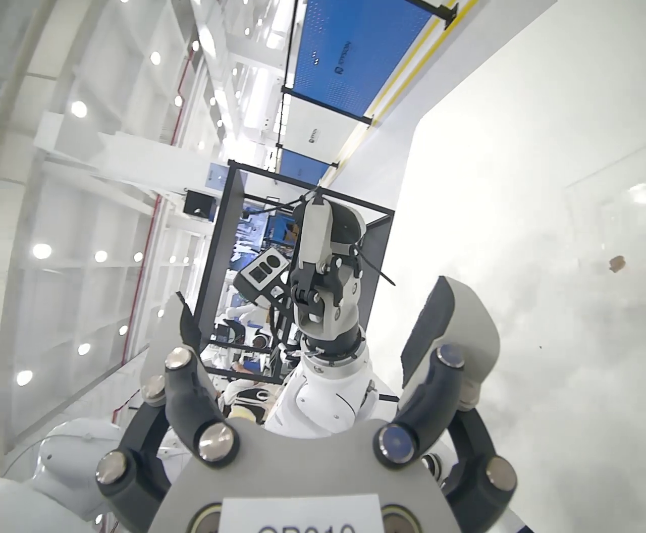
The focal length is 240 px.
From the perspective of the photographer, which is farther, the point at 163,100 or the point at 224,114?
the point at 224,114

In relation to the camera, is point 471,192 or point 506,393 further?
point 471,192

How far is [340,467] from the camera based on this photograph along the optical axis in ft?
0.186

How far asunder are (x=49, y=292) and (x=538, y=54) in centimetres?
403.2

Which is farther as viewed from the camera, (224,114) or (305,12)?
(224,114)

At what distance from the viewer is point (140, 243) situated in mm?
4043

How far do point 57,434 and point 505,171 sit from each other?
0.748 meters

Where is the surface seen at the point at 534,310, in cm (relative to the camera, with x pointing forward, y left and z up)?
(23.9, -23.2, -4.7)

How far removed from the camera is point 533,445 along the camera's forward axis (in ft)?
0.679

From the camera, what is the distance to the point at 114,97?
8.528 ft

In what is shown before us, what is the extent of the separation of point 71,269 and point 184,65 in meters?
3.487

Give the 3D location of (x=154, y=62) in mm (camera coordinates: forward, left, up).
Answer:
(2982, 2127, 2725)

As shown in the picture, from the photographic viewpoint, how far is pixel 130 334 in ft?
13.786

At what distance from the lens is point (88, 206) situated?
9.170ft

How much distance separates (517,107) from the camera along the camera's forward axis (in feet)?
1.010

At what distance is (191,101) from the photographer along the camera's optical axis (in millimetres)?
3793

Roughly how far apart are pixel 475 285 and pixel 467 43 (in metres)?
2.085

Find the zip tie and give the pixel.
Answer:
(375, 269)
